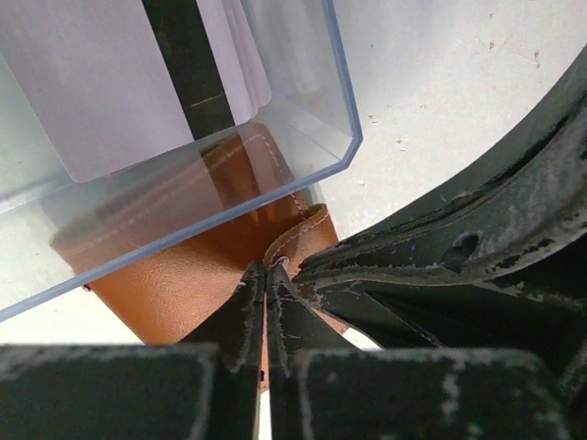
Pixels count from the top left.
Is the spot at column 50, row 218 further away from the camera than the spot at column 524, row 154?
yep
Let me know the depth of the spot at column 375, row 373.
Close to 3.3cm.
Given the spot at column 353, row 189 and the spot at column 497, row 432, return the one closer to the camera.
The spot at column 497, row 432 is closer to the camera.
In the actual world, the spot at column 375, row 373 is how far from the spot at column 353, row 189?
About 14.4cm, straight-line.
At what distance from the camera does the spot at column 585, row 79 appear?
7.2cm from the camera.
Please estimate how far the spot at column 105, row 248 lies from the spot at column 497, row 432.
13.1cm or so.
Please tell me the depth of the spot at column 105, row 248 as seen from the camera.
Roughly 13.6cm.
